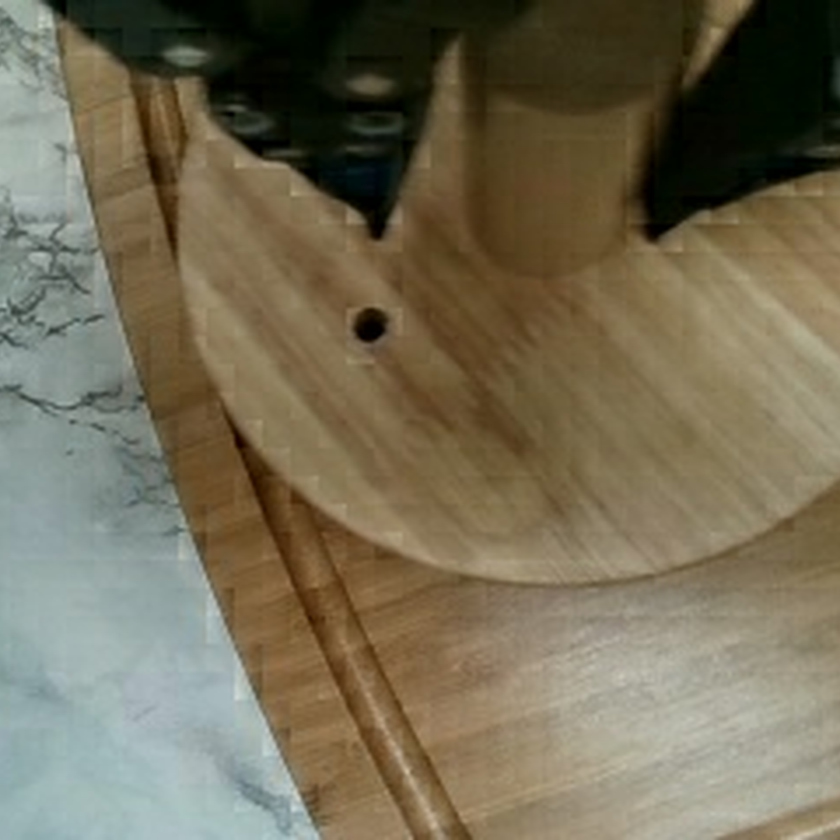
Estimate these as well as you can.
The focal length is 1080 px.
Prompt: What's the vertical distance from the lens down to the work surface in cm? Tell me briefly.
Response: The camera is at 23.7 centimetres.

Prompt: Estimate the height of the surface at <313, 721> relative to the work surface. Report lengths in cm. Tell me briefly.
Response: Its height is 1.6 centimetres.

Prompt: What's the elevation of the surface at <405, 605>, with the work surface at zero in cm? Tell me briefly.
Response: It's 1.7 centimetres up.

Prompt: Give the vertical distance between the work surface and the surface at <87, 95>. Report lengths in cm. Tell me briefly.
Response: It's 1.8 centimetres up.

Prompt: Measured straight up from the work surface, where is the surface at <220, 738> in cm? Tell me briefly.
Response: Its height is 0.0 centimetres.

